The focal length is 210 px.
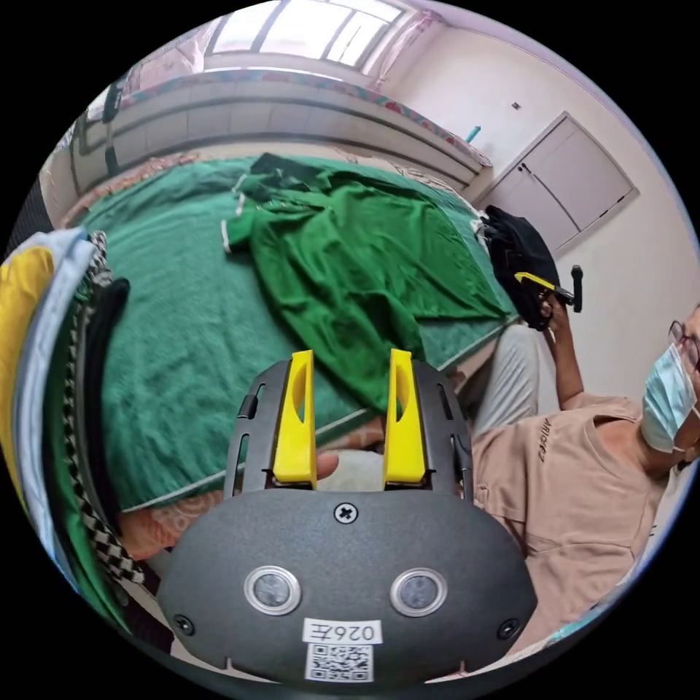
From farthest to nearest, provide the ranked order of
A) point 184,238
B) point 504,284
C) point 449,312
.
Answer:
point 504,284 > point 449,312 > point 184,238

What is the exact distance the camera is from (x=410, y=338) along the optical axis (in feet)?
1.214

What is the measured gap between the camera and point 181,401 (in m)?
0.226

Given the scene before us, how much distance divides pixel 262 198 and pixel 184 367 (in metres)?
0.429

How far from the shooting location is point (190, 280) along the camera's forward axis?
0.283 metres

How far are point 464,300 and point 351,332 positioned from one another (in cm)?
42.0

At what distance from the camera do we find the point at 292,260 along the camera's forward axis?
0.346m

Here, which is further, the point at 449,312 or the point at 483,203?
the point at 483,203

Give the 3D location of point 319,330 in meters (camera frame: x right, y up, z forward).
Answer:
(-0.055, 0.042, 0.321)

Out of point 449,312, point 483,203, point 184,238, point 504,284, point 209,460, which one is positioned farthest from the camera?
point 483,203

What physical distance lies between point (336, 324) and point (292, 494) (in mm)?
298

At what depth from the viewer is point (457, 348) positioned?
47.5 centimetres

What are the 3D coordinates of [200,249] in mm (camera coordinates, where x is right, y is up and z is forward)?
(-304, 214, 307)

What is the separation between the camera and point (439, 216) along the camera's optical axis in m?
0.728

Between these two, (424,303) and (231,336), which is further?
(424,303)

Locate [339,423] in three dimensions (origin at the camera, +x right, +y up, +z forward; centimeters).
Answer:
(-2.2, -10.0, 30.1)

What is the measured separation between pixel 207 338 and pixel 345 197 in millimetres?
549

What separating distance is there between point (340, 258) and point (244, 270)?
18.4 cm

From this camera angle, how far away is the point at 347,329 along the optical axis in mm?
336

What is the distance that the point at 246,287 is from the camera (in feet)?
1.047

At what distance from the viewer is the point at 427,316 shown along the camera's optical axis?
46.2 centimetres

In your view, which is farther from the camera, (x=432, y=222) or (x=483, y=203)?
(x=483, y=203)

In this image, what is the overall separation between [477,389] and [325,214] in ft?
2.307
